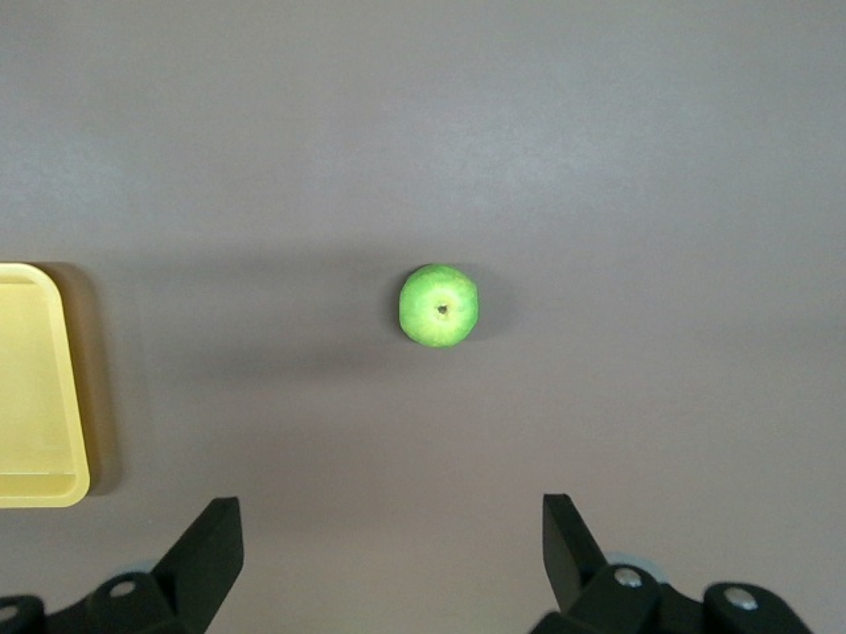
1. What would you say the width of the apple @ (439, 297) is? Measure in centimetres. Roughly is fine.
approx. 7cm
